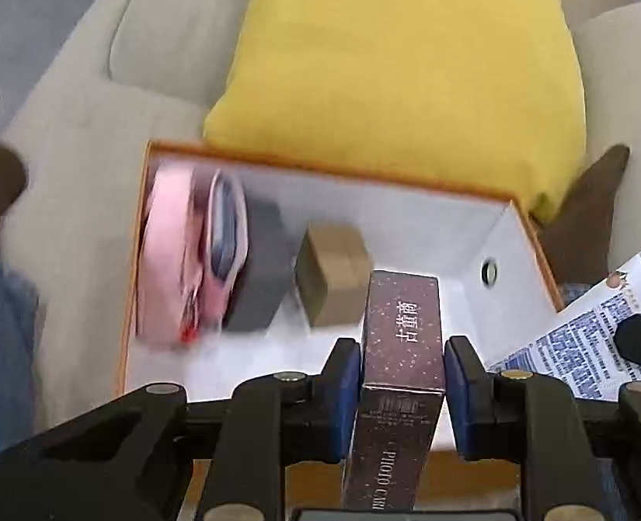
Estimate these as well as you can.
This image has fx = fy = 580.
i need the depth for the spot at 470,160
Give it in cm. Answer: 56.6 centimetres, roughly.
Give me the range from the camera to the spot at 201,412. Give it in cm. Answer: The depth is 9.6 centimetres.
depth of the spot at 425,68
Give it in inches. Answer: Its depth is about 21.8 inches.
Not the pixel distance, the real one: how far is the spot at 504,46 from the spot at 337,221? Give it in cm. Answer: Roughly 30.4 centimetres in a straight line.
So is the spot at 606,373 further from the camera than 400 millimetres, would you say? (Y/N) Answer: N.
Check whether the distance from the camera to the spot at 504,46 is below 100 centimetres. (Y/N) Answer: Y.
